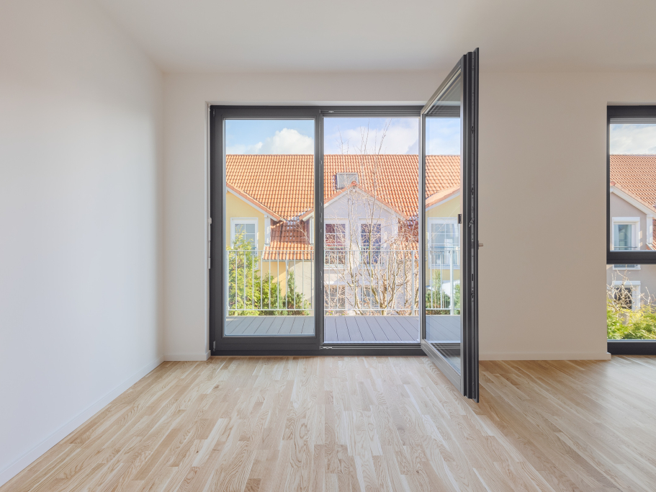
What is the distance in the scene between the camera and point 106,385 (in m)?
2.36

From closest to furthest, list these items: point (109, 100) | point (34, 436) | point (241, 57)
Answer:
point (34, 436) < point (109, 100) < point (241, 57)

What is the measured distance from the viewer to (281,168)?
4.01m

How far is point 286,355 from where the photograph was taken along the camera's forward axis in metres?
3.39

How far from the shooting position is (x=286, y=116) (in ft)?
11.1

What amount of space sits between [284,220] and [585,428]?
3.06 m

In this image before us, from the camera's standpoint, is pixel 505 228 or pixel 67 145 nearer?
pixel 67 145

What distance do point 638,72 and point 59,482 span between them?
15.9 feet

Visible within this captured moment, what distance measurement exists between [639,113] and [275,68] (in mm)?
3249

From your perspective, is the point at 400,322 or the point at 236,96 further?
the point at 400,322

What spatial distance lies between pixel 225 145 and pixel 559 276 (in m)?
3.17

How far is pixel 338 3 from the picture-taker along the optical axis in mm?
2297

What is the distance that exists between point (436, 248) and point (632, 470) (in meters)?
1.74

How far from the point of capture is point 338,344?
11.3ft

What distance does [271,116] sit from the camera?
133 inches

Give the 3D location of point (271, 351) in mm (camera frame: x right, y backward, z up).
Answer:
(-505, -3393, -948)

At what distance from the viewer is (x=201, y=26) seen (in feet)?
8.27

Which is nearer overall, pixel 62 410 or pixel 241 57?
pixel 62 410

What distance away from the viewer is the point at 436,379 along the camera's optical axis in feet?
9.12

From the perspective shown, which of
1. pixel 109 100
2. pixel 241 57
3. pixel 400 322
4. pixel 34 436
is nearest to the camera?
pixel 34 436

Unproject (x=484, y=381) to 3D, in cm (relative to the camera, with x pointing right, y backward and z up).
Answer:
(113, -277, -98)

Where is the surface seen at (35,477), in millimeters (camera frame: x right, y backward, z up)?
(-1249, -1597, -990)

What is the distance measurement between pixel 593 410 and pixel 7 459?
3025mm
